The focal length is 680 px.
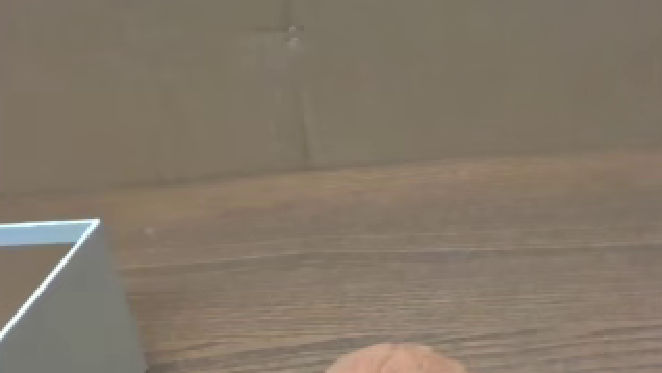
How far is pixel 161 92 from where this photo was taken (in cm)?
62.2

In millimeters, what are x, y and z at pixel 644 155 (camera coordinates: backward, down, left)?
(-580, -27, -270)

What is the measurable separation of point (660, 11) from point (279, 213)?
0.353 m

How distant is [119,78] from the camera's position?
2.035 feet

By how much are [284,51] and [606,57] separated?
27.4cm

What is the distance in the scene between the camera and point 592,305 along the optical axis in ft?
1.331

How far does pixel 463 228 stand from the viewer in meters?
0.510

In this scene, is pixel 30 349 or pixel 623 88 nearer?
pixel 30 349

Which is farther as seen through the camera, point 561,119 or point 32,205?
point 32,205

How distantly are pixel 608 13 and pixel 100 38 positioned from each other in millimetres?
437

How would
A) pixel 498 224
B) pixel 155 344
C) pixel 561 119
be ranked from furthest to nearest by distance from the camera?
pixel 561 119, pixel 498 224, pixel 155 344

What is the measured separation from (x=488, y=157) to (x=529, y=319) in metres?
0.243

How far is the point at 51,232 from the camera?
14.54 inches

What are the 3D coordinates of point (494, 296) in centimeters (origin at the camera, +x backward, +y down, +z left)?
(-42.5, 7.0, -10.3)

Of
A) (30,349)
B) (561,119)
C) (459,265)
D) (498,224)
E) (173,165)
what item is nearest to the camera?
(30,349)

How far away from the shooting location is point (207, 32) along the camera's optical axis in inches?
23.36

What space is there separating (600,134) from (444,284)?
0.250m

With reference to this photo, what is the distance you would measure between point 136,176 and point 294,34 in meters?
0.215

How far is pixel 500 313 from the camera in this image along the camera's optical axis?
40.9 centimetres

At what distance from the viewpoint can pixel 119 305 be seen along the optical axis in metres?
0.369

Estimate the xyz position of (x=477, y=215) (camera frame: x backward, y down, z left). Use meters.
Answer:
(-0.523, 0.023, -0.114)

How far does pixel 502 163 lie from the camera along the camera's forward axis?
60.1 centimetres

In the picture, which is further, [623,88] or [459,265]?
[623,88]
